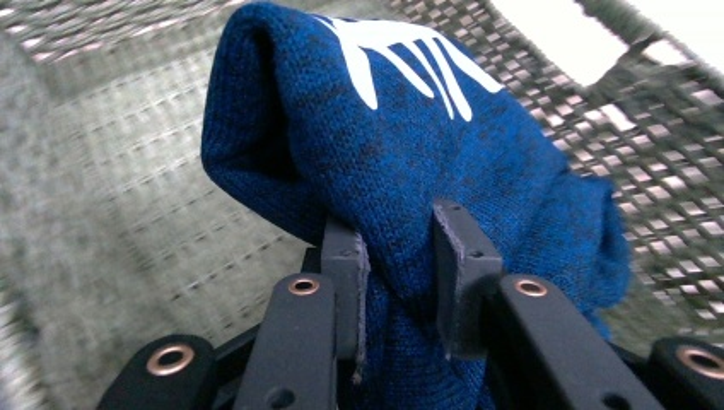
**Report the depth value at the blue knit cloth at x=444, y=144.**
About 12.3 cm

**Report the depth value at point x=501, y=120.**
About 16.1 cm

**Report the depth value at point x=84, y=35.**
About 25.0 cm

**Report the depth value at point x=620, y=163.**
About 21.0 cm

**Report the depth value at point x=284, y=216.**
About 10.9 cm

**Report the depth value at point x=367, y=118.**
About 8.8 cm

**What depth would a depth sensor at the camera report for point x=548, y=376?**
About 5.1 cm

